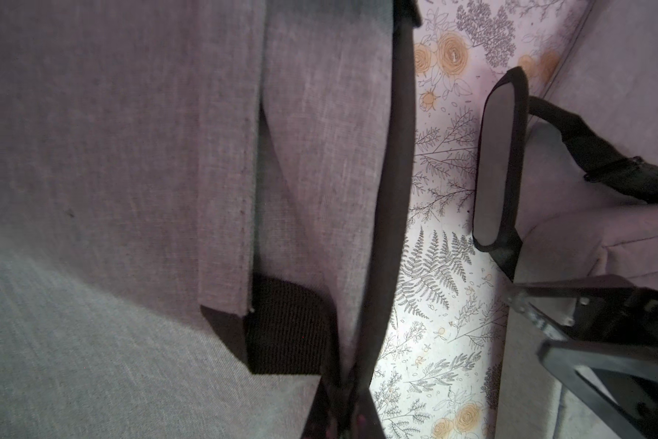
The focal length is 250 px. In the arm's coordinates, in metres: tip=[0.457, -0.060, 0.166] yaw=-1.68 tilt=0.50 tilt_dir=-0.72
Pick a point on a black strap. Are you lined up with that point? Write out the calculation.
Black strap: pixel (638, 179)
Where the gripper would land: (302, 271)
Offset right in the picture ≈ 0.346 m
Offset up in the picture ≈ 0.082 m
Picture right, in the arm's axes = (cos(yaw), sin(yaw)) = (cos(-1.68), sin(-1.68)) = (-0.109, -0.994)
Picture up, in the arm's axes = (-sin(yaw), cos(yaw)) = (0.994, -0.109)
Move = offset right · picture right + offset up · picture up = 0.346 · (-0.109, -0.994) + 0.082 · (0.994, -0.109) = (0.044, -0.353) m
Target = tip + move = (0.457, -0.060) + (0.044, -0.353) = (0.501, -0.413) m
Length of the move = √(0.044² + (-0.353)²) = 0.356 m
Lined up (within 0.02 m)? 0.356 ≥ 0.02, so no
